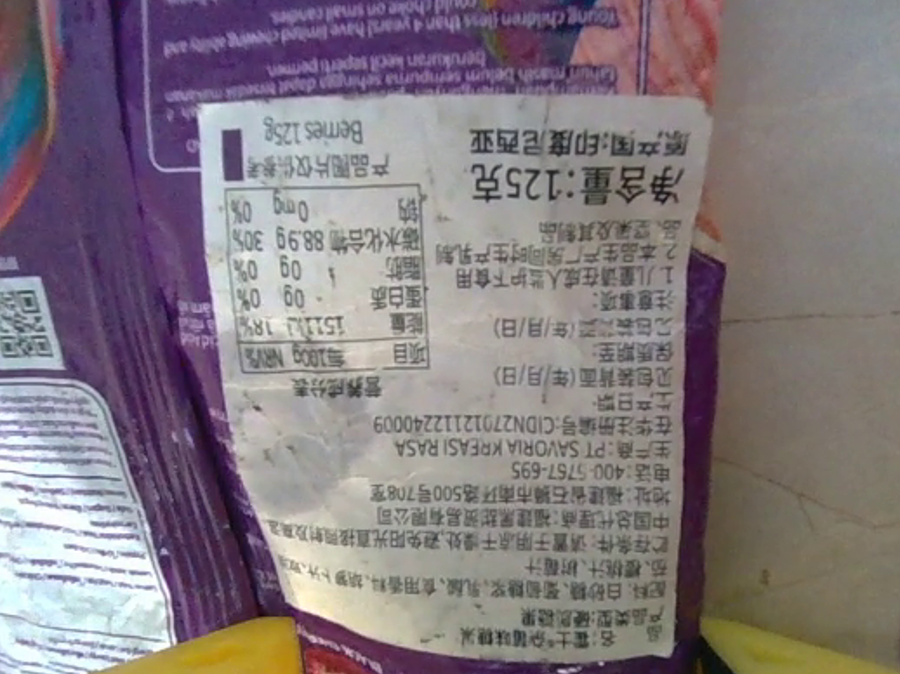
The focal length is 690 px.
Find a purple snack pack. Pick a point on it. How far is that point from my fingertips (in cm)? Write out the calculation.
Where the fingertips would meet: pixel (489, 654), depth: about 9.3 cm
Purple snack pack: pixel (442, 273), depth: about 6.5 cm
Ahead = object depth - fingertip depth = 6.5 - 9.3 = -2.8 cm
Right of the fingertips: about -0.5 cm
Down from the fingertips: about -4.7 cm
Total distance = sqrt(ahead^2 + right^2 + down^2) = sqrt((-2.8)^2 + (-0.5)^2 + (-4.7)^2) = 5.5 cm
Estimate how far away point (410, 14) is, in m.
0.06
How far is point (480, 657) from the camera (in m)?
0.07
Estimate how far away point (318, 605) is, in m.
0.08
